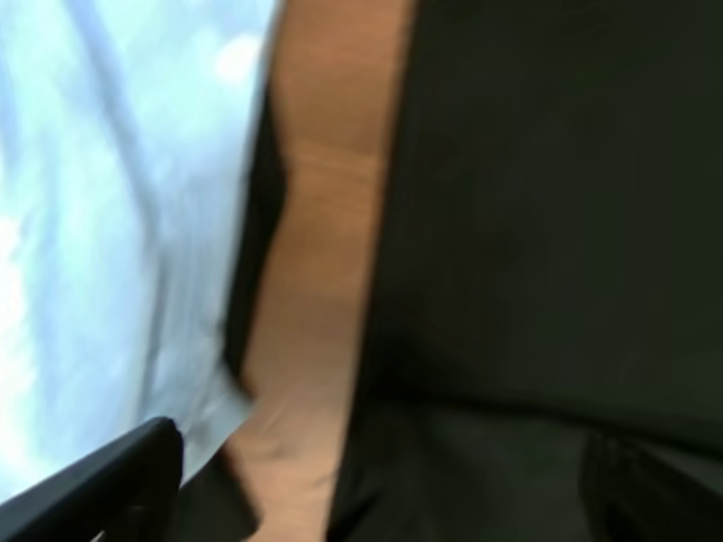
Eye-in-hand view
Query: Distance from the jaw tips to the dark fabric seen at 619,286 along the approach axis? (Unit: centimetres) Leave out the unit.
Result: 14.2
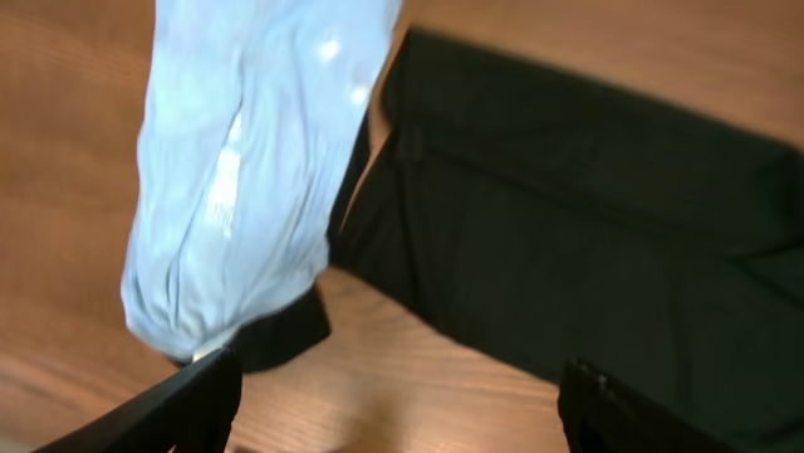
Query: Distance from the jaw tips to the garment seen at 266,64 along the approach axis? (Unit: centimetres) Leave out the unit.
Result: 35.2
